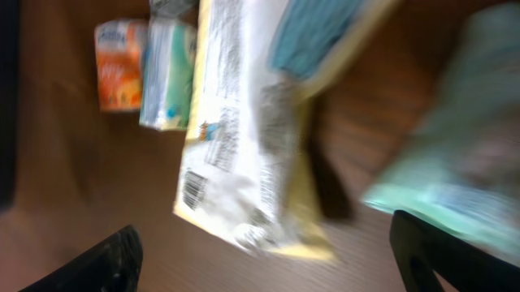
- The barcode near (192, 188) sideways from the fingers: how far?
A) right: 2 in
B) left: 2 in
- B) left: 2 in
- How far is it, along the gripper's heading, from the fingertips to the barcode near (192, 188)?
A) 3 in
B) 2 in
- A) 3 in
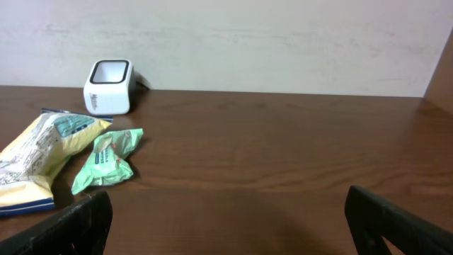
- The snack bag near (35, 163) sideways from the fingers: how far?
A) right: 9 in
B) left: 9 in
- B) left: 9 in
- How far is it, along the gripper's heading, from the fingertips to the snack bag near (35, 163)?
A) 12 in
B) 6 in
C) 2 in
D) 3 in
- B) 6 in
